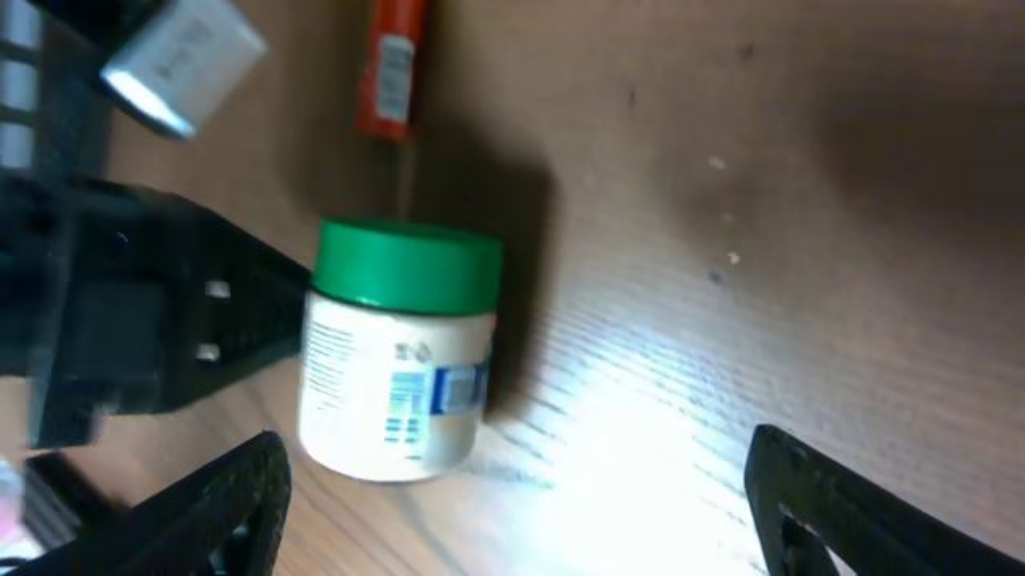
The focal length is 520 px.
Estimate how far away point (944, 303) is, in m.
0.142
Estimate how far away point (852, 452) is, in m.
0.155
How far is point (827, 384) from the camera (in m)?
0.157
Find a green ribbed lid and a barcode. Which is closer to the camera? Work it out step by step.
Green ribbed lid: at (404, 266), depth ~ 16.0 cm
Barcode: at (396, 47), depth ~ 21.6 cm
Comparison: 16.0 < 21.6
Closer to the camera: green ribbed lid
